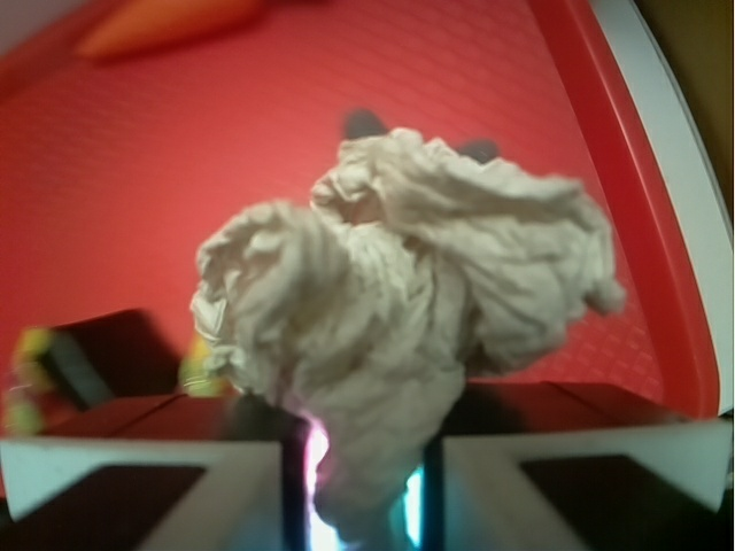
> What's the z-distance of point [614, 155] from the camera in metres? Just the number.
0.155
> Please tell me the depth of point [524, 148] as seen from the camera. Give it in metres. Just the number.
0.165
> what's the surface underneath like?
a red, textured tray with a raised rim
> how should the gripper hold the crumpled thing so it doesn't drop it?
keep a steady grip on it
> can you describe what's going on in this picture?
a gripper is holding a crumpled, off-white piece of cloth or paper up close to the camera. below it is a red tray with a few blurry things in it, including something orange and pointed near the top left and something dark at the lower left. there's a pinkish and bluish glow near the gripper's jaws.
